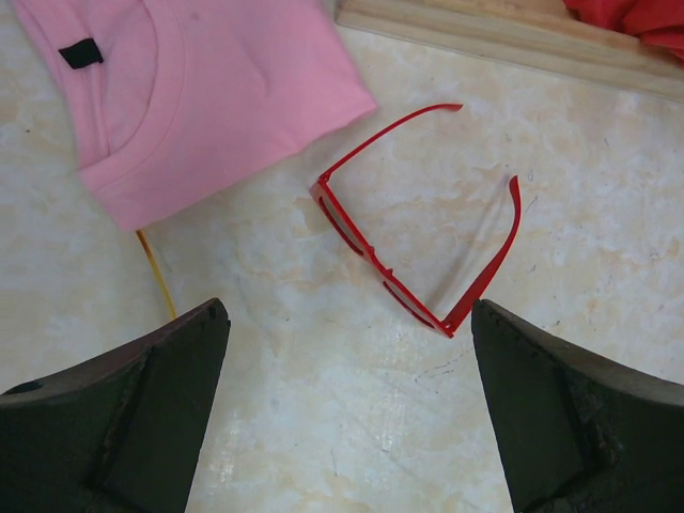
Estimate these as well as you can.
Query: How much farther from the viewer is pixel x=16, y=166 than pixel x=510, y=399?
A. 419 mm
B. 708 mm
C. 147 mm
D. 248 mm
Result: C
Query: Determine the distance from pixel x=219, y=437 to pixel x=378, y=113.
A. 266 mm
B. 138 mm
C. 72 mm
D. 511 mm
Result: A
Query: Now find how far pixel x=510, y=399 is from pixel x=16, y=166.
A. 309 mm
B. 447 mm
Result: A
